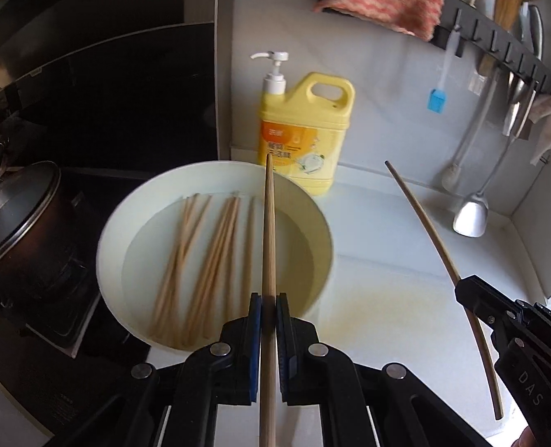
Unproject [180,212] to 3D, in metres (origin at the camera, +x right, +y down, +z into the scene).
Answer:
(-0.146, -0.018, 0.369)

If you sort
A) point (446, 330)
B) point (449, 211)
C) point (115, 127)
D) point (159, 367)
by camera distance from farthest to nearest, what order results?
point (449, 211) → point (115, 127) → point (446, 330) → point (159, 367)

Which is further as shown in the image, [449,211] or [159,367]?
[449,211]

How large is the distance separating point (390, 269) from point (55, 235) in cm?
45.7

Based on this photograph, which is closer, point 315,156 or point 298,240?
point 298,240

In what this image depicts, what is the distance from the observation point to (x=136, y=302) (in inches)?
10.28

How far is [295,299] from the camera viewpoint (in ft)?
0.95

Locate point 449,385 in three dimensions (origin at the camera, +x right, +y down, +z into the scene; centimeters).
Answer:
(23.4, 20.9, 22.1)

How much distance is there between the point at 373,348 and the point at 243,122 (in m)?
0.43

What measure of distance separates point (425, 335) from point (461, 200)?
1.175ft

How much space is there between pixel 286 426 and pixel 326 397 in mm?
226

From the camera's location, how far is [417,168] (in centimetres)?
45.6

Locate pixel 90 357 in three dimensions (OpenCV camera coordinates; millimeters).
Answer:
(-234, 167, 221)

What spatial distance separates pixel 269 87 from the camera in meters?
0.33

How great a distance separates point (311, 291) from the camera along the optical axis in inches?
11.67

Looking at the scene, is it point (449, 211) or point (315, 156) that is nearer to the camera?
point (315, 156)

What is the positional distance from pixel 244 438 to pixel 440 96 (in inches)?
20.46

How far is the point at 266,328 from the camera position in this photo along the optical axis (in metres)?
0.11

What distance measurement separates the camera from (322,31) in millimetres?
312

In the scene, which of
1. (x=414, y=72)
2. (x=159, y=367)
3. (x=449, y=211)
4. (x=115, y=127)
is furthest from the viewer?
(x=449, y=211)

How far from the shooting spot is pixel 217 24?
259mm

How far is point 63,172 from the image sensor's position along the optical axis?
47.2 cm

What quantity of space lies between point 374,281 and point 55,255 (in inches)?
16.67
